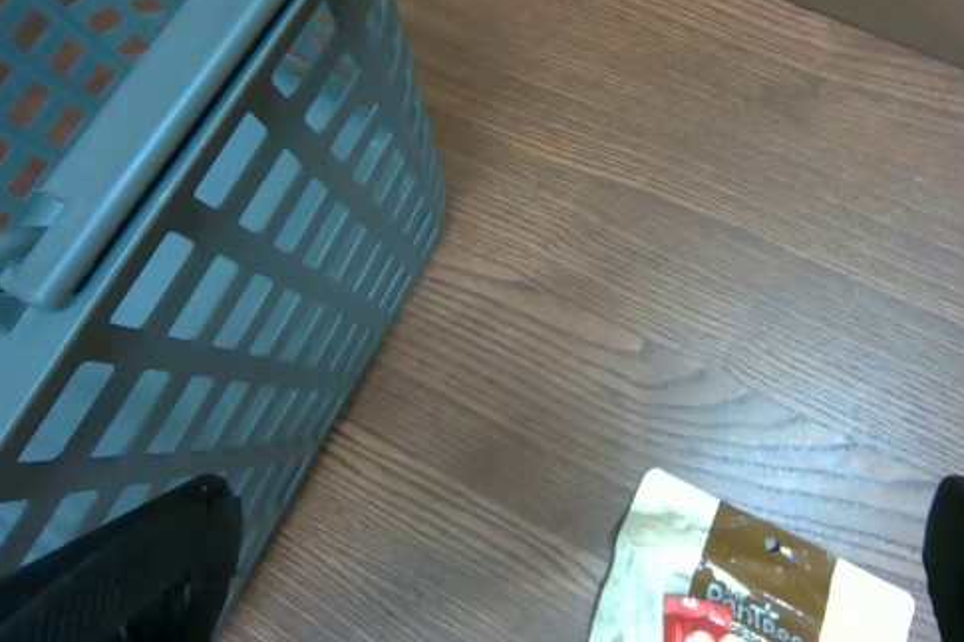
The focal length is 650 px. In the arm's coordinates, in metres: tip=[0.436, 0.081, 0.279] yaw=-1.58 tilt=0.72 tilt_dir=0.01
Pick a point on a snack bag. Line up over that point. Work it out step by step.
Snack bag: pixel (698, 551)
Going straight down, the gripper lands at: (583, 476)
Error right in the picture ≈ 0.062 m
Error up in the picture ≈ -0.038 m
Picture right, in the arm's axes = (cos(yaw), sin(yaw)) = (cos(-1.58), sin(-1.58)) = (-0.009, -1.000)
Picture up, in the arm's axes = (-sin(yaw), cos(yaw)) = (1.000, -0.009)
Move = error right × picture right + error up × picture up = 0.062 × (-0.009, -1.000) + (-0.038) × (1.000, -0.009) = (-0.039, -0.062) m
Goal = tip + move = (0.436, 0.081) + (-0.039, -0.062) = (0.397, 0.019) m
Distance to move = √((-0.039)² + (-0.062)²) = 0.073 m
Lined up before moving (within 0.02 m)? 0.073 ≥ 0.02, so no
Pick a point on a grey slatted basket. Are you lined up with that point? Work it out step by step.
Grey slatted basket: pixel (181, 293)
Going straight down, the gripper lands at: (583, 476)
Error right in the picture ≈ -0.108 m
Error up in the picture ≈ 0.051 m
Picture right, in the arm's axes = (cos(yaw), sin(yaw)) = (cos(-1.58), sin(-1.58)) = (-0.009, -1.000)
Picture up, in the arm's axes = (-sin(yaw), cos(yaw)) = (1.000, -0.009)
Move = error right × picture right + error up × picture up = -0.108 × (-0.009, -1.000) + 0.051 × (1.000, -0.009) = (0.052, 0.108) m
Goal = tip + move = (0.436, 0.081) + (0.052, 0.108) = (0.488, 0.189) m
Distance to move = √(0.052² + 0.108²) = 0.120 m
Lined up (within 0.02 m)? 0.120 ≥ 0.02, so no
